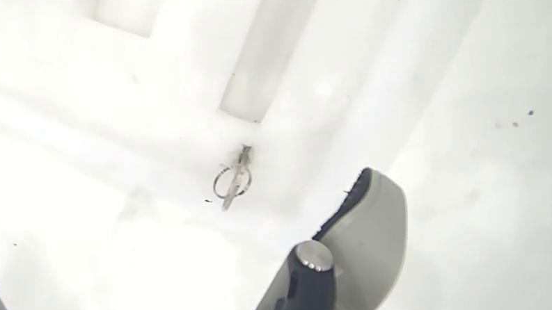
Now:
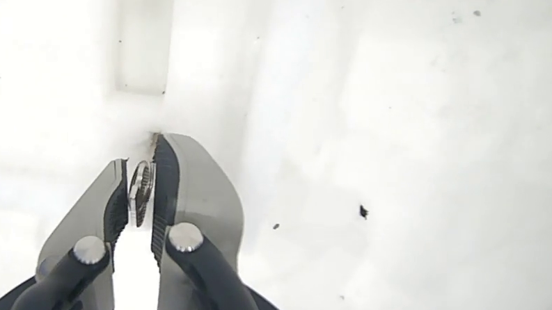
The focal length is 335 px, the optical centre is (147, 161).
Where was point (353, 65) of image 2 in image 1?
[409, 139]
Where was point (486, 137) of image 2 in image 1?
[504, 225]
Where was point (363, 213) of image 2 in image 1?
hidden
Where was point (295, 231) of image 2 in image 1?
hidden
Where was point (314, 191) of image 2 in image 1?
hidden
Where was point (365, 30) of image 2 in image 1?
[425, 115]
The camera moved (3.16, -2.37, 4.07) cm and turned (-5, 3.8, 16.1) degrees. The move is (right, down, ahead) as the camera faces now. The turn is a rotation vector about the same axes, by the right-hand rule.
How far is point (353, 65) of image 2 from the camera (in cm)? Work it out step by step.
In image 1: (409, 139)
Lens distortion: too large to triangulate
Depth: about 14.0 cm
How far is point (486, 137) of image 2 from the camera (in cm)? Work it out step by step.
In image 1: (504, 225)
Lens distortion: too large to triangulate
Depth: about 14.1 cm
